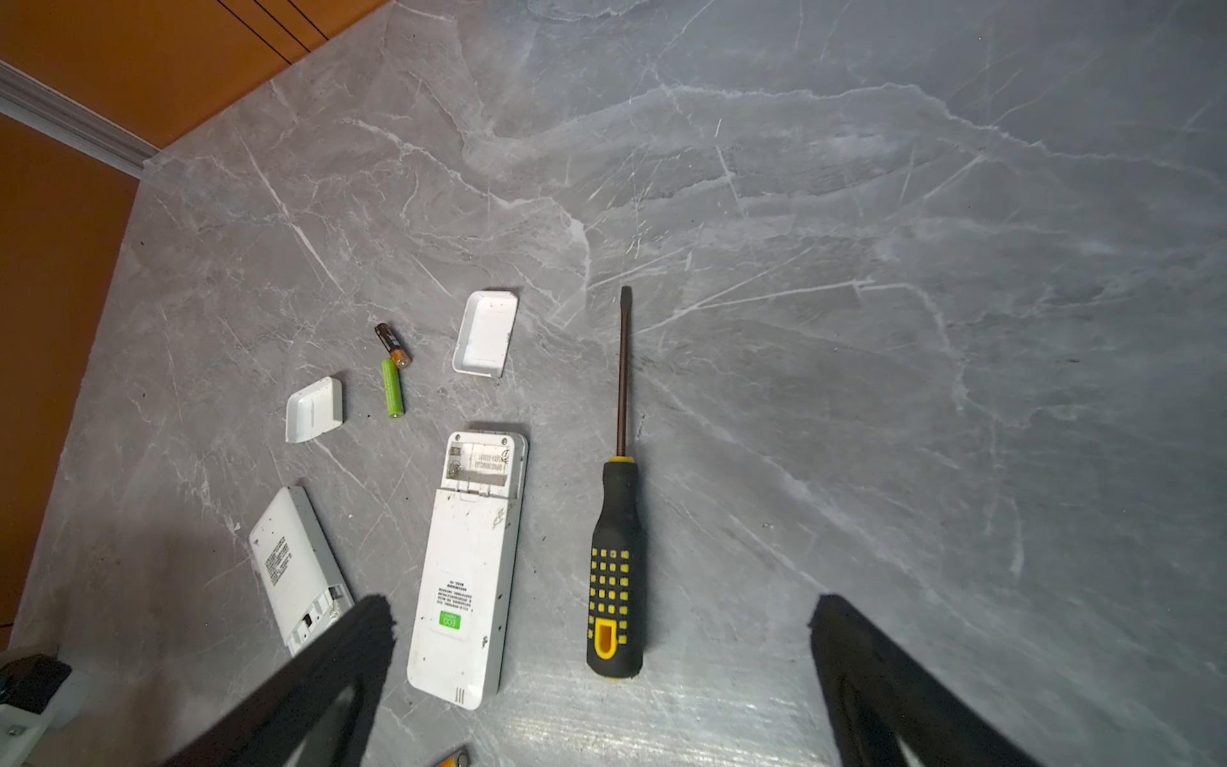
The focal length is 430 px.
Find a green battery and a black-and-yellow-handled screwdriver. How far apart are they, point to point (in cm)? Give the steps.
Green battery: pixel (390, 365), depth: about 32.3 cm
Black-and-yellow-handled screwdriver: pixel (620, 547), depth: about 20.6 cm
Offset in the image plane: about 18.6 cm
Depth offset = 32.3 - 20.6 = 11.7 cm
Straight-line distance = sqrt(offset in the image plane^2 + depth offset^2) = sqrt(18.6^2 + 11.7^2) = 22.0 cm
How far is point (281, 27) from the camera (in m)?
0.54
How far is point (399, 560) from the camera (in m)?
0.29
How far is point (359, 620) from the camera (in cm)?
8.5
